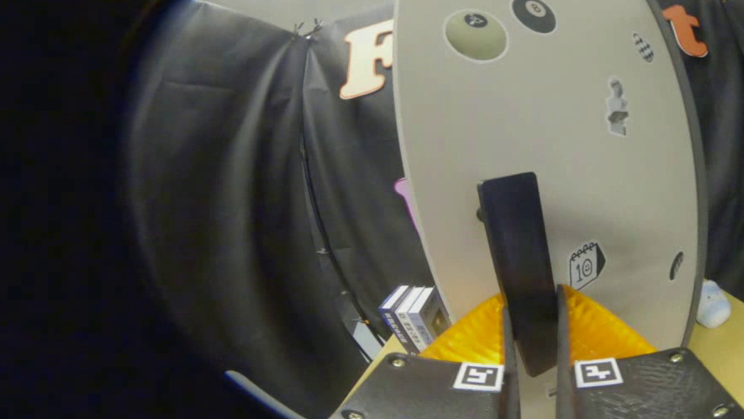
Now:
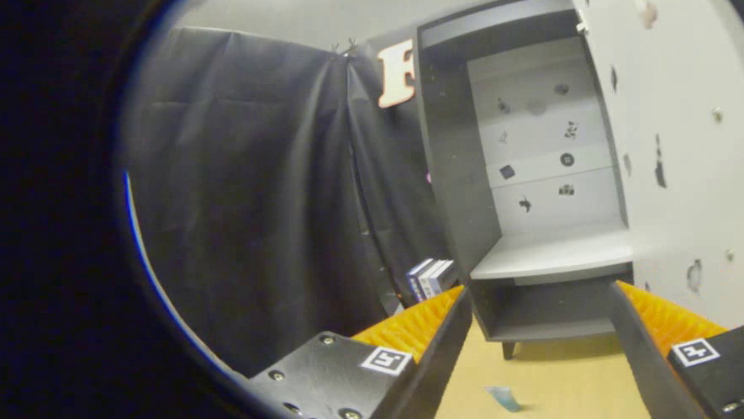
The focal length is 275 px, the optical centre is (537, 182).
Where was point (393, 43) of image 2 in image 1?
[365, 24]
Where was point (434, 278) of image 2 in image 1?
[415, 313]
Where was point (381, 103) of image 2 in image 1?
[342, 94]
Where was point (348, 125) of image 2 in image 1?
[301, 120]
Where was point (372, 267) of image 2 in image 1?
[332, 290]
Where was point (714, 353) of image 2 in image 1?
on the gripper
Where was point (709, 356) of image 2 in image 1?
on the gripper
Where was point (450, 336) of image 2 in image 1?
on the gripper
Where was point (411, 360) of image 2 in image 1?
on the gripper
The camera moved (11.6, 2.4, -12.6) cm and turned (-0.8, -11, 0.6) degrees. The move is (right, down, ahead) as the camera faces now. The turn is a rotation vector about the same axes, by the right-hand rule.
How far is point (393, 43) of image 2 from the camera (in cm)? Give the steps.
Same point in image 1: (365, 24)
Lens distortion: too large to triangulate
Depth by eye ~ 87.7 cm
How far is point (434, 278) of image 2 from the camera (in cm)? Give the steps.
Same point in image 1: (415, 313)
Lens distortion: too large to triangulate
Depth by eye ~ 68.0 cm
